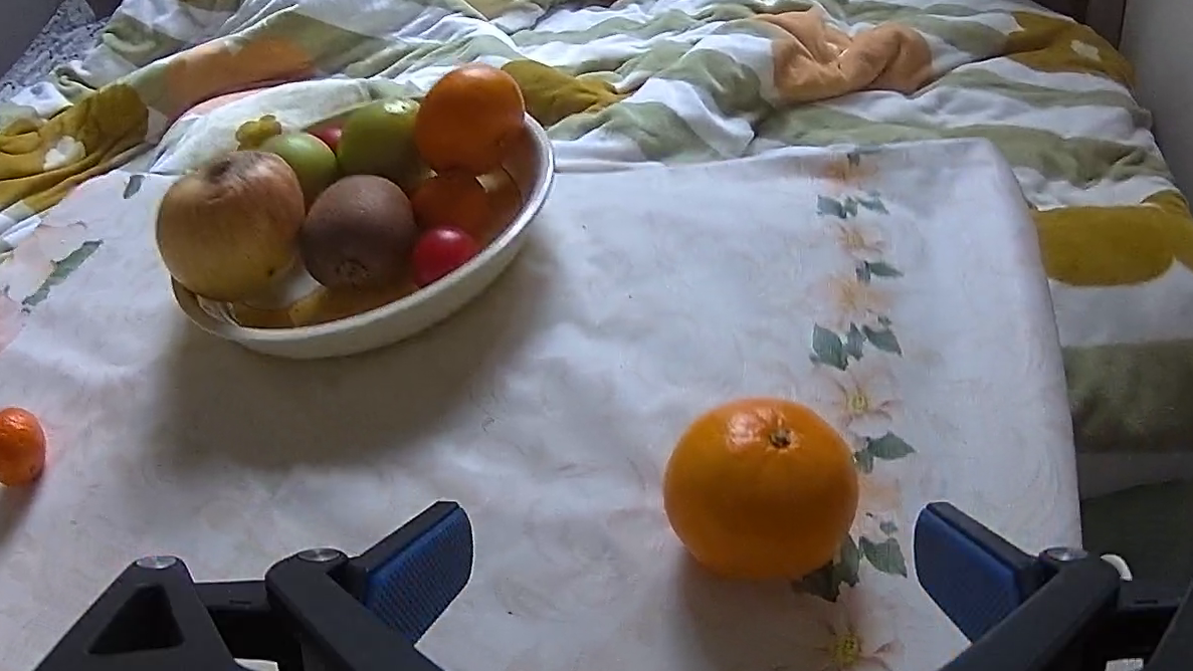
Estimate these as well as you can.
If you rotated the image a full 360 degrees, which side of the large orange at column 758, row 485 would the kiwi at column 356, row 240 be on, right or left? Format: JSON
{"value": "left"}
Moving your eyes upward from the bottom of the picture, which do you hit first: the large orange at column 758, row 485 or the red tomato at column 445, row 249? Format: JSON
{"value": "the large orange"}
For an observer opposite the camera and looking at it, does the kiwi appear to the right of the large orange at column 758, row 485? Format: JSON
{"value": "yes"}
